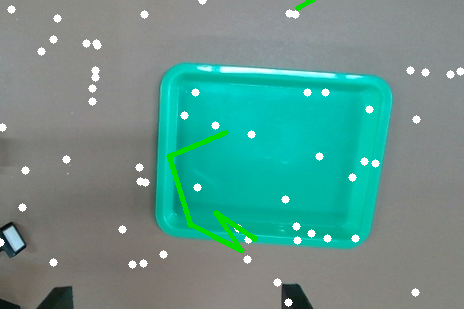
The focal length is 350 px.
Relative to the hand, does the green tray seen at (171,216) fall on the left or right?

left

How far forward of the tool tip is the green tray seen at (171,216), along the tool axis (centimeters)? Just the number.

39.1

